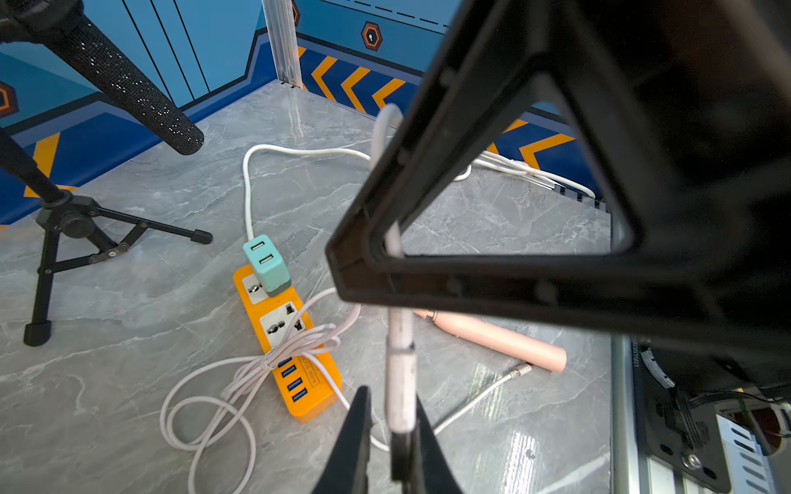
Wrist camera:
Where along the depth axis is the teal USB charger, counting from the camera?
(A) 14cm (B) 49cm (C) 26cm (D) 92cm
(C)
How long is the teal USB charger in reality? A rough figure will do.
6cm.
